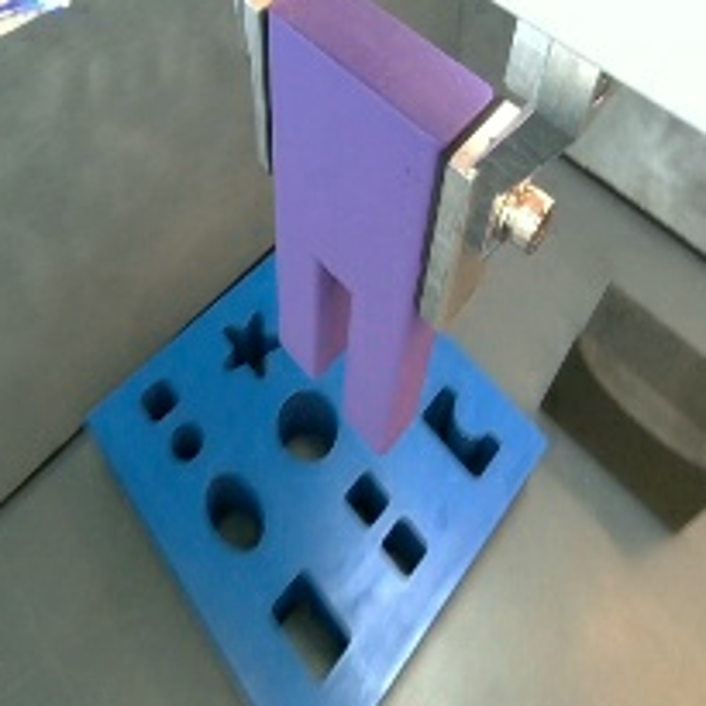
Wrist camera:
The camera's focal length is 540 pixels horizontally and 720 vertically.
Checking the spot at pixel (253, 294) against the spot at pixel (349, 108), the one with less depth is the spot at pixel (349, 108).
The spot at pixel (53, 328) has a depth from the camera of 0.384 m.
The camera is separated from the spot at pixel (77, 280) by 0.394 m.
